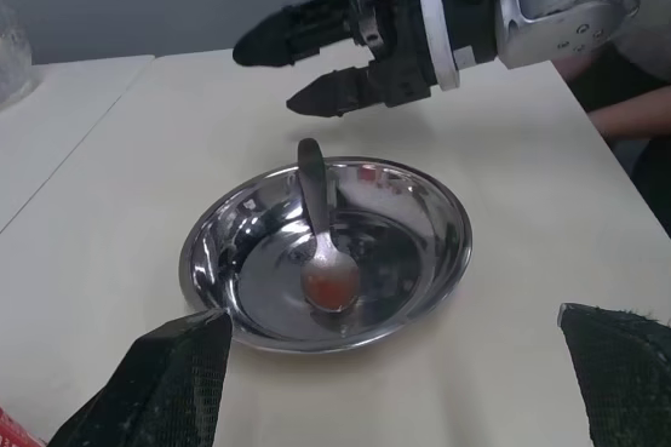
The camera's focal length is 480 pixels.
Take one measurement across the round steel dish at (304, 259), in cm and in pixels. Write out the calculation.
True span ≈ 13.5 cm
Edge pixels: (180, 285), (469, 227)
Apparent span = √((469 − 180)² + (285 − 227)²) = 295 px
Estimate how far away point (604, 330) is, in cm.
8.4
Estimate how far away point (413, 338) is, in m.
0.21
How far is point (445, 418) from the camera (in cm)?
18.5
